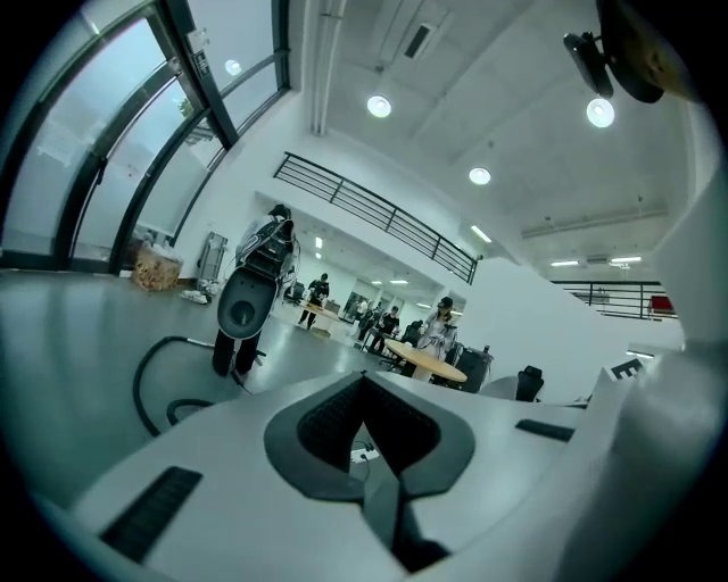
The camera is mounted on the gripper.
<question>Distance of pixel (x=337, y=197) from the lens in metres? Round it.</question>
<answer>3.5 m</answer>
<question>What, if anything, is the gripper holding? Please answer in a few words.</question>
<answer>Nothing.</answer>
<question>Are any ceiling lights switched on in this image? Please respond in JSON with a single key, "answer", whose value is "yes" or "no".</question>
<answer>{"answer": "yes"}</answer>
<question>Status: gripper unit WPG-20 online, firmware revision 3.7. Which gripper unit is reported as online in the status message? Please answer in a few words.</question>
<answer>WPG-20</answer>
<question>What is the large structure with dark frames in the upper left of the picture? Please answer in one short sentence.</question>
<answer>It is a set of glass panels with dark frames.</answer>
